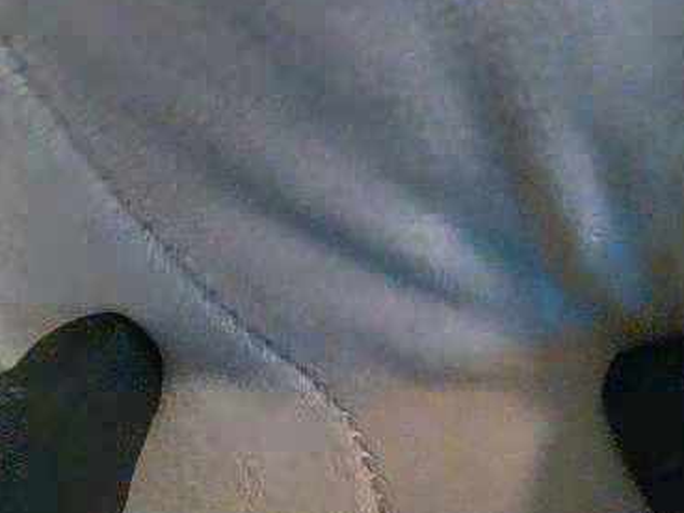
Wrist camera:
- Pixel column 272, row 374 vs pixel column 450, row 47: is the first one farther from the camera?
- Yes
- How far into the scene is pixel column 530, row 155, counting from the camera? In centimetres, please.
- 7.3 cm
- If you stretched a string from pixel column 450, row 47 straight to pixel column 530, row 155, how long would it be? In centimetres, please.
- 1.3 cm
- Does pixel column 393, row 103 fall at a range of less than 11 cm from the camera?
- Yes
